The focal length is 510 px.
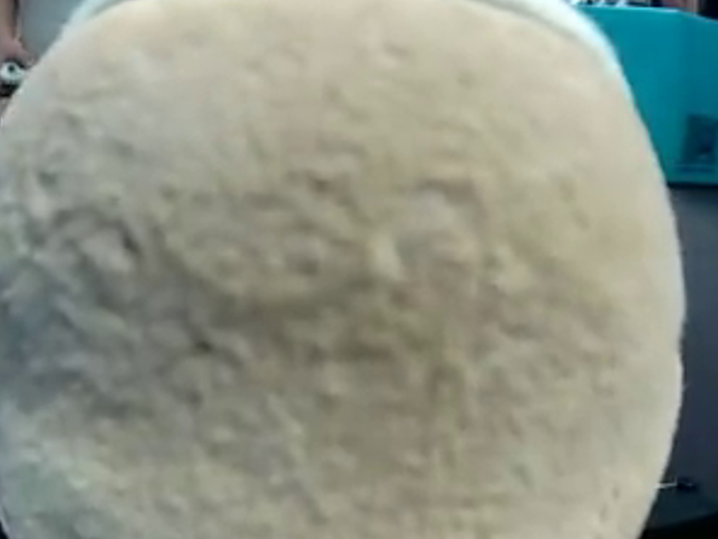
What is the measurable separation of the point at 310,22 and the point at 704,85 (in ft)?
1.34

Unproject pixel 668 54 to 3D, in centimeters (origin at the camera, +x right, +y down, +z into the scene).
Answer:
(23.7, -16.6, 31.3)

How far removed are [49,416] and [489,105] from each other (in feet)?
0.16

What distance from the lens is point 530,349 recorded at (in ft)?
0.13

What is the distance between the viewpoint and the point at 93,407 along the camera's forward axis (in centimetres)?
4.2

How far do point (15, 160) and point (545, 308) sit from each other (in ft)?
0.16

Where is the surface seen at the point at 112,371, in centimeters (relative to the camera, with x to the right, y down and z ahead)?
(-2.2, 0.9, 4.1)

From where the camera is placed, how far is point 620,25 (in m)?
0.38

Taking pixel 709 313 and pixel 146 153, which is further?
pixel 709 313

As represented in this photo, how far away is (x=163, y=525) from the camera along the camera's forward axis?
4.0 centimetres

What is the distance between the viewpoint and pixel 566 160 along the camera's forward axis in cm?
3.9

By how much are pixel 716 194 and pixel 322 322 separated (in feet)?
1.39

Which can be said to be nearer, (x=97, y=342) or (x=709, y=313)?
(x=97, y=342)

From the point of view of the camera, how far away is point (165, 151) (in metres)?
0.04

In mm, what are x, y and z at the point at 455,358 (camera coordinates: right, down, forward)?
(8, 7, 40)

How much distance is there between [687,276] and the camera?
9.03 inches

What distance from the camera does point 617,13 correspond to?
0.38 m

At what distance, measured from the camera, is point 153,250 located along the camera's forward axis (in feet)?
0.13

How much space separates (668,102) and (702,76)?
0.04 m

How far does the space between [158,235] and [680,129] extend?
41.1 centimetres
